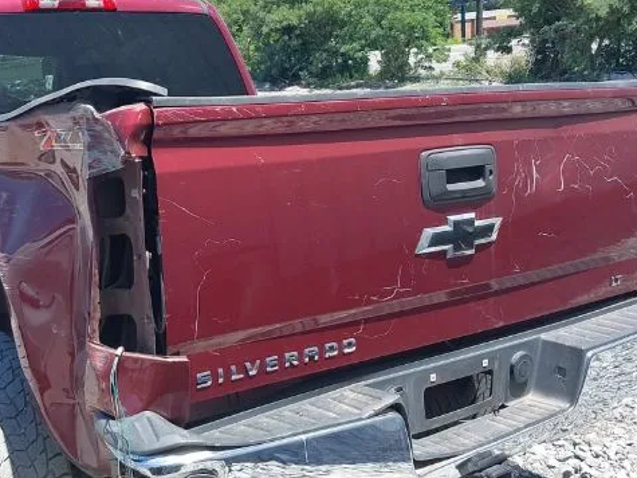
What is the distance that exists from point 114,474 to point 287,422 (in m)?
0.45

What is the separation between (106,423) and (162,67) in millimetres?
2486

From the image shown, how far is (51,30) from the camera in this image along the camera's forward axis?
416 cm

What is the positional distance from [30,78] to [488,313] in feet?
7.68

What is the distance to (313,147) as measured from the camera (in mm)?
2559

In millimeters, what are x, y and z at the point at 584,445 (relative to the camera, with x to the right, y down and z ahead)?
(1134, 885, 4231)

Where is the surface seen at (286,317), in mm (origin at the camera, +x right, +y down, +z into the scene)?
(-87, 209, 2535)

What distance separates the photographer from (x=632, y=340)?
317 centimetres

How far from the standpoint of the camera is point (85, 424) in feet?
7.85

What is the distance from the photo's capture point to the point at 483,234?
9.72 feet

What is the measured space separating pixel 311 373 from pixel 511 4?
80.0 feet

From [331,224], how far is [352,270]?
149 mm

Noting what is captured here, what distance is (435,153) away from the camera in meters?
2.81

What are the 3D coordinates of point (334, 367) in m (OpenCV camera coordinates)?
(0.04, 0.36, 2.69)

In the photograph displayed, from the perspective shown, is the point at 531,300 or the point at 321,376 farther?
the point at 531,300

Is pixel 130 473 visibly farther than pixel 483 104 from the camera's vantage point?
No

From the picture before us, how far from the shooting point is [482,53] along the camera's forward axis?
27589 millimetres

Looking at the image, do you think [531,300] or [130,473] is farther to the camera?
[531,300]

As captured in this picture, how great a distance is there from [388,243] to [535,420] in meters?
0.74

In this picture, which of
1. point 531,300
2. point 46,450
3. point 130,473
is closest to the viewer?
point 130,473

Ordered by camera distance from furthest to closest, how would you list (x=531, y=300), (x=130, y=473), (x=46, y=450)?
(x=531, y=300) > (x=46, y=450) > (x=130, y=473)

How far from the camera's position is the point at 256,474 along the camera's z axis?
226cm

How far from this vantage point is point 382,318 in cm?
277
